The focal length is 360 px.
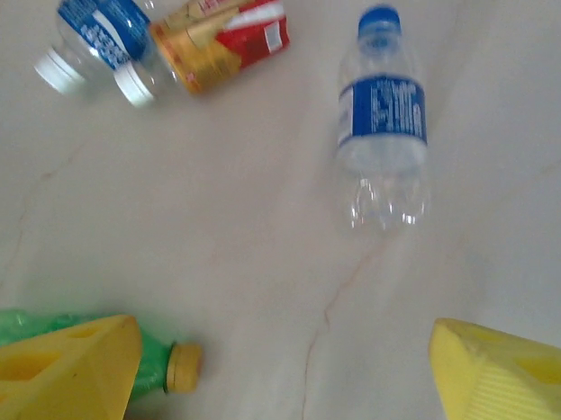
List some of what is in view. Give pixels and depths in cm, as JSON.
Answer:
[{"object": "red-and-yellow bottle", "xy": [220, 41], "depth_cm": 24.3}, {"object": "white-capped blue-labelled bottle", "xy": [94, 24], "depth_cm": 24.9}]

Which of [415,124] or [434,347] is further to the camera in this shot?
[415,124]

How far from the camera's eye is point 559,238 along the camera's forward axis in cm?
23.8

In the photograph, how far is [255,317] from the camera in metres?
0.254

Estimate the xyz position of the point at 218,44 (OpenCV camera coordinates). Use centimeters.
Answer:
(-4.3, -11.5, 24.4)

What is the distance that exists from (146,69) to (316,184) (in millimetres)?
152

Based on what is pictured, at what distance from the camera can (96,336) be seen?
77mm

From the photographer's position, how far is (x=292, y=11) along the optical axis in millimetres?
296

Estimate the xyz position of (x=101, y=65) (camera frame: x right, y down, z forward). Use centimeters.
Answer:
(-14.0, -11.3, 27.3)

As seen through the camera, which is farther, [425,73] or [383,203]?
[425,73]

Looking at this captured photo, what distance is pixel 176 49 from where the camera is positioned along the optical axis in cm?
24.1

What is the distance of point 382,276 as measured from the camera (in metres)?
0.248

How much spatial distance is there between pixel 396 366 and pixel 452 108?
0.191 m

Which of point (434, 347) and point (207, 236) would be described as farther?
point (207, 236)

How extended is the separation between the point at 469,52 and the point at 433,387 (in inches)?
9.70

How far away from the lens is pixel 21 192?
0.298 meters

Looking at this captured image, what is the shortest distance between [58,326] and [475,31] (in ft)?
1.205

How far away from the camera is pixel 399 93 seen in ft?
0.696
